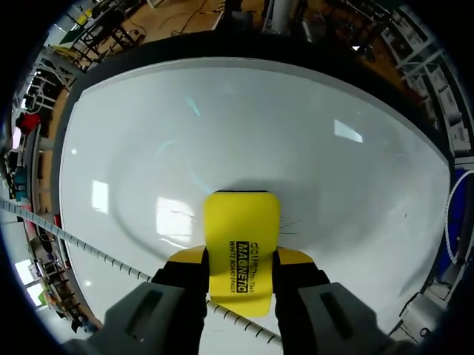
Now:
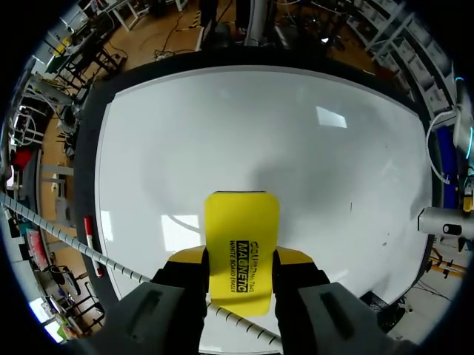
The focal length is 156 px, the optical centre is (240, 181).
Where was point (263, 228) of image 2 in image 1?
moved
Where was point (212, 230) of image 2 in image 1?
moved
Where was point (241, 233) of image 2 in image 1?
moved
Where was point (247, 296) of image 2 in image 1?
moved
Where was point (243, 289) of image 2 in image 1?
moved
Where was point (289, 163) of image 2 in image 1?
hidden
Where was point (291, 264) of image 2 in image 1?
on the gripper
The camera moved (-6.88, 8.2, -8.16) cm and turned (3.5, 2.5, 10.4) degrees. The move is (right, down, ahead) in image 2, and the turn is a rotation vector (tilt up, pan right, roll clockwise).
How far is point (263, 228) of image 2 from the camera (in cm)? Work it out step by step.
Same point in image 1: it moved, so can't triangulate
Estimated depth ≈ 9.2 cm
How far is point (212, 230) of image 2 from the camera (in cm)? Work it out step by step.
Same point in image 1: it moved, so can't triangulate
Estimated depth ≈ 9.2 cm
